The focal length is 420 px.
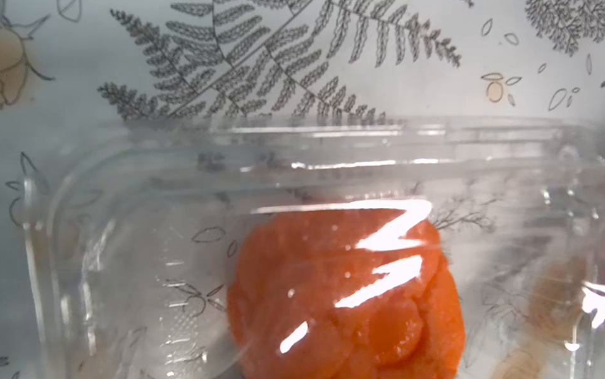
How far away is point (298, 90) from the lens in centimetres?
13.9

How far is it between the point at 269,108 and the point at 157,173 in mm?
39

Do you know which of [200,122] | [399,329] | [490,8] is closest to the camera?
[399,329]

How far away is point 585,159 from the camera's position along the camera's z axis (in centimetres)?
18.2

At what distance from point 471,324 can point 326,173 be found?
0.085 metres

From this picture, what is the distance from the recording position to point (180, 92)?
12.7 centimetres

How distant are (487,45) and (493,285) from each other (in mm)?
86

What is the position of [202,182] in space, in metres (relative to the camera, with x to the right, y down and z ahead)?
(-0.030, -0.001, 0.130)

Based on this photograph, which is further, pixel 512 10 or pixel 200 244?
pixel 512 10

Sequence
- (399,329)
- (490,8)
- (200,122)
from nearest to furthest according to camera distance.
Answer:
(399,329)
(200,122)
(490,8)

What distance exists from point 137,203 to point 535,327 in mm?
166

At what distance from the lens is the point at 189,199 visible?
129mm

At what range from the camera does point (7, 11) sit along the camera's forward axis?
0.368 ft

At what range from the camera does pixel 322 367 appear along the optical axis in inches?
3.92

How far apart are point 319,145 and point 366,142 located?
17 millimetres

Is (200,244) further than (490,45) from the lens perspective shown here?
No

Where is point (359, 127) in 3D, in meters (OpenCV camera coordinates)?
(0.019, -0.019, 0.146)

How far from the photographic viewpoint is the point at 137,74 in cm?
12.3

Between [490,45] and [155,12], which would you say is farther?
[490,45]

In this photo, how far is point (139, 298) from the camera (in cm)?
12.5

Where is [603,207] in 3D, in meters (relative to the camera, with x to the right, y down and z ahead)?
(0.133, 0.008, 0.188)

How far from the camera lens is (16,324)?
115 millimetres

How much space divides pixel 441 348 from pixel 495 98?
0.316 ft
